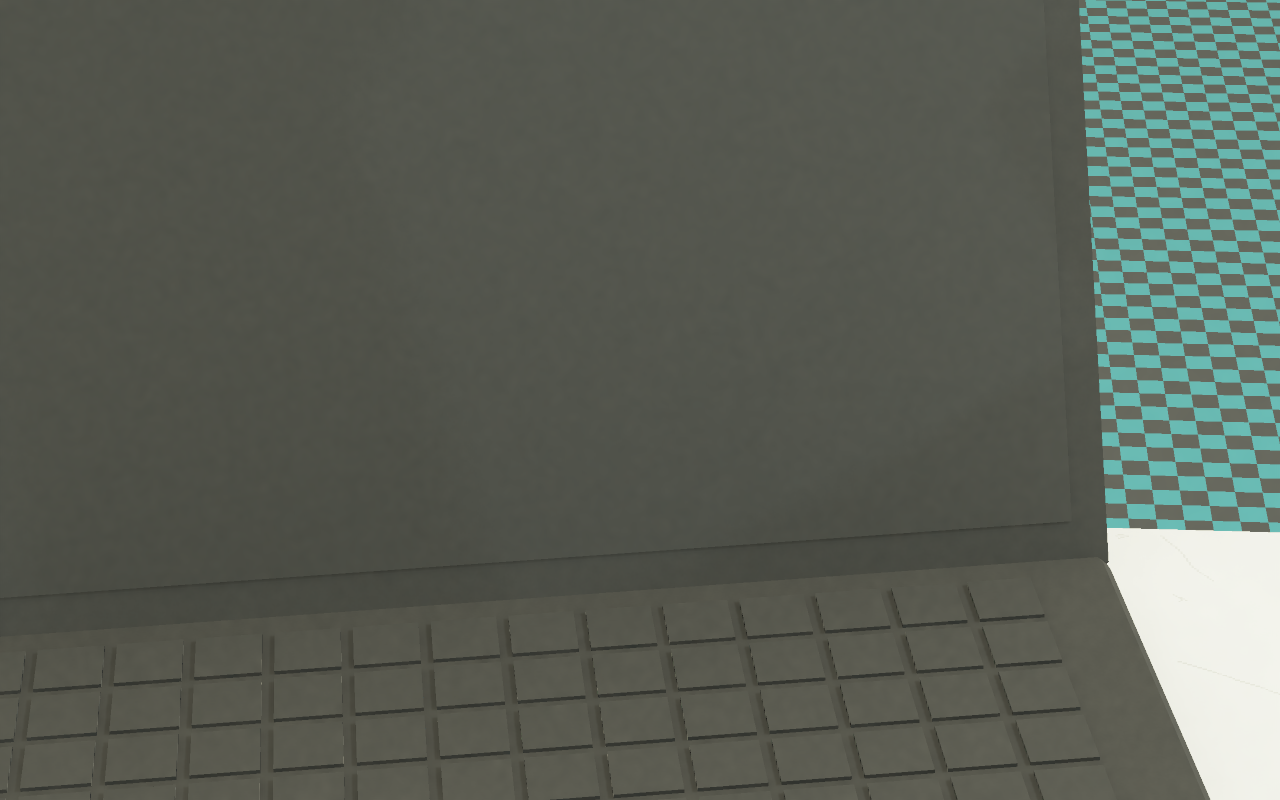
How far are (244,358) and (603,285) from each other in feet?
0.295

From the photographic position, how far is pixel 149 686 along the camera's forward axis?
27.25 inches

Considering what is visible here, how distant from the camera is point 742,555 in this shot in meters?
0.725

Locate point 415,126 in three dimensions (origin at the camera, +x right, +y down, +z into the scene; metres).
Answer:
(-0.055, -0.067, 0.712)

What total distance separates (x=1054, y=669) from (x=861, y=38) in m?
0.162

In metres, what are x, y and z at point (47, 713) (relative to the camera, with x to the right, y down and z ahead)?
(-0.139, 0.073, 0.682)

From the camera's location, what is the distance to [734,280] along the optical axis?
2.364ft

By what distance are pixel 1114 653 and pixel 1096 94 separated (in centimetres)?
224.4

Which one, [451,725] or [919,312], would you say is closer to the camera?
[451,725]

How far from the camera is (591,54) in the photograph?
2.344 feet

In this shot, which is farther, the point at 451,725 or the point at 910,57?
the point at 910,57

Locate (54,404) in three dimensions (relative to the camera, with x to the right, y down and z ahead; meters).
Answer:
(-0.143, 0.001, 0.708)

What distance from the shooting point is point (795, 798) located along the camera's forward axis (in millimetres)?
650

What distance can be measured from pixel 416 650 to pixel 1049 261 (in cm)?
18.5

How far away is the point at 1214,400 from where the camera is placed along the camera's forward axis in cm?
237.2

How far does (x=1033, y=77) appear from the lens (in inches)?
28.50

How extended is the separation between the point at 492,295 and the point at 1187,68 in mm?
2316

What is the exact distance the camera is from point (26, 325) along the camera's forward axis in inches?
27.83

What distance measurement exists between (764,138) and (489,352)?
86mm

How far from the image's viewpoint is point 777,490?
72.4cm
